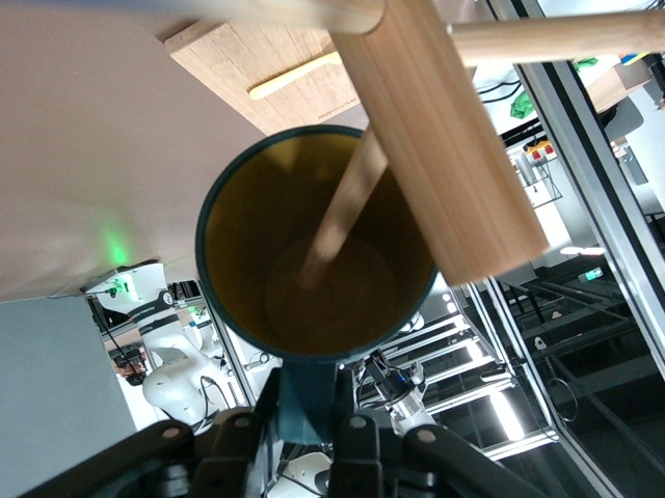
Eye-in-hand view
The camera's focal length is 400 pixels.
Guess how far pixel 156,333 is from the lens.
about 111.7 centimetres
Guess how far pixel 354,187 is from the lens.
about 11.6 centimetres
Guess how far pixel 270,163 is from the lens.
about 14.6 centimetres
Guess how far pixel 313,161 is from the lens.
about 15.3 centimetres
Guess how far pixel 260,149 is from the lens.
about 13.8 centimetres
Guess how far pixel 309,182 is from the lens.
about 16.3 centimetres
